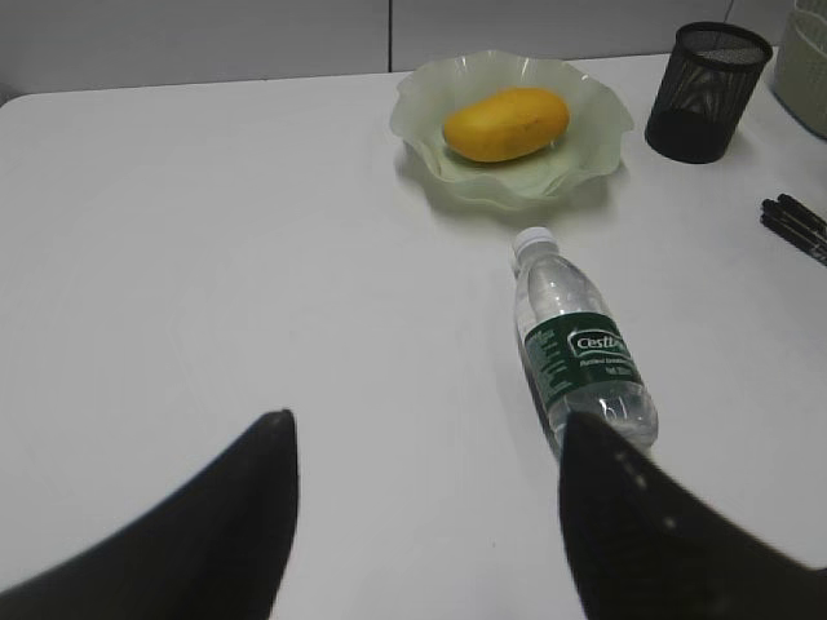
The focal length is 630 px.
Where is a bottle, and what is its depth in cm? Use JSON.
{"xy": [582, 364], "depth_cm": 36.8}
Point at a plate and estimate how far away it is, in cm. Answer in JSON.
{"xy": [449, 84], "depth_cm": 60.5}
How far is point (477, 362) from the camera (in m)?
0.426
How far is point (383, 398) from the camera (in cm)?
40.4
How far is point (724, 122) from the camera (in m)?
0.567
